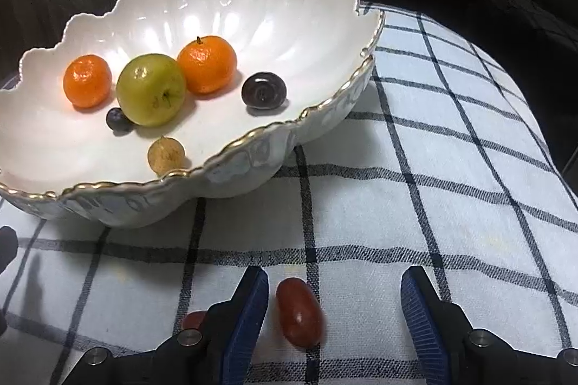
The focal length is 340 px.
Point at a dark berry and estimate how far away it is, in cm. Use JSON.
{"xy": [264, 90], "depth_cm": 20.0}
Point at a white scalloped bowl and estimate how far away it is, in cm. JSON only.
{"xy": [57, 161], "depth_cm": 16.8}
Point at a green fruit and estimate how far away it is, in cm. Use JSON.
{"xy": [150, 88], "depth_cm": 17.4}
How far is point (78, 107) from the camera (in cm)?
20.9
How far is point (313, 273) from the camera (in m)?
0.15
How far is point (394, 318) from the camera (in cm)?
13.2
